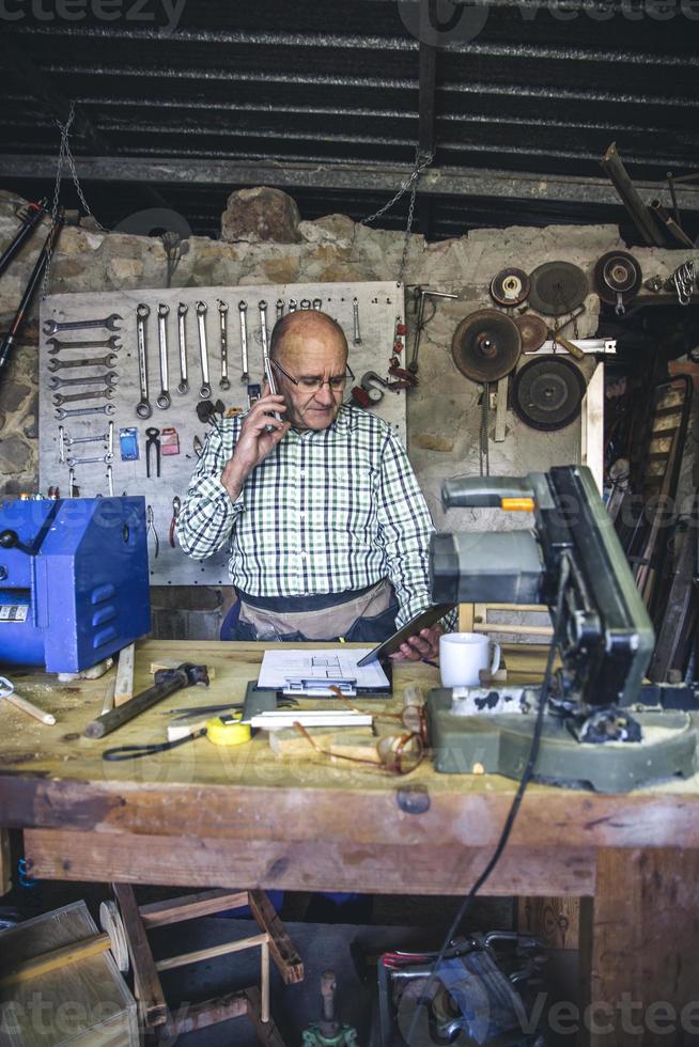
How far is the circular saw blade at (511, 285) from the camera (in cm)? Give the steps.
Edges: (509, 267), (509, 309)
Actual size parallel to the image plane ≈ 21.7 cm
Size in the image = 309 - 267 = 42 px
Focal length ≈ 700 px
Distance = focal length * actual size / size in the image = 700 * 21.7 / 42 = 361.7 cm
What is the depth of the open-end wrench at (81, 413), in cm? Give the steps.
Edges: (54, 414), (114, 409)
Actual size parallel to the image plane ≈ 31.6 cm
Size in the image = sqrt((114 - 54)^2 + (414 - 409)^2) = 60 px
Distance = focal length * actual size / size in the image = 700 * 31.6 / 60 = 368.7 cm
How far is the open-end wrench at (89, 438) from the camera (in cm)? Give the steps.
Edges: (58, 441), (113, 436)
Actual size parallel to the image plane ≈ 29.2 cm
Size in the image = sqrt((113 - 58)^2 + (441 - 436)^2) = 55 px
Distance = focal length * actual size / size in the image = 700 * 29.2 / 55 = 371.6 cm
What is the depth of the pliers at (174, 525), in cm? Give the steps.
Edges: (177, 495), (172, 548)
Actual size parallel to the image plane ≈ 27.2 cm
Size in the image = sqrt((177 - 172)^2 + (548 - 495)^2) = 53 px
Distance = focal length * actual size / size in the image = 700 * 27.2 / 53 = 359.2 cm
